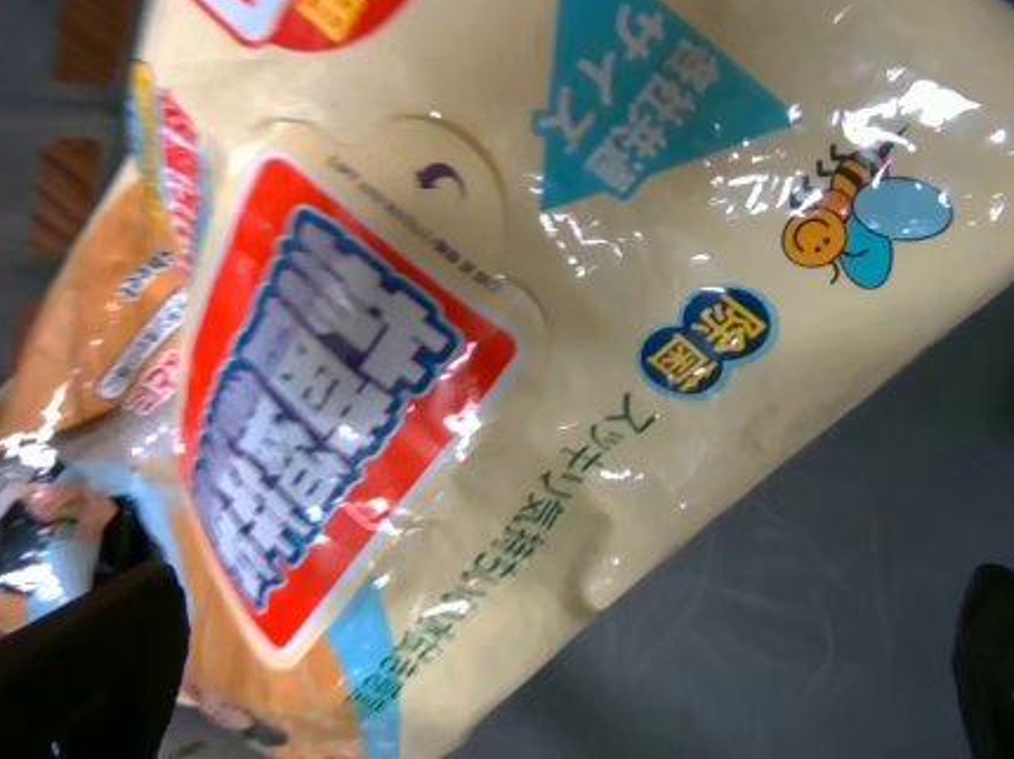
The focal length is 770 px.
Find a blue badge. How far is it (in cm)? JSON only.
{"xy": [659, 102], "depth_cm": 9.0}
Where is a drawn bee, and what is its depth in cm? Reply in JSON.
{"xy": [873, 208], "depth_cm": 9.0}
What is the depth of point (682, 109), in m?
0.090
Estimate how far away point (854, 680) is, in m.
0.134
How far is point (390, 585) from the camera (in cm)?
13.1
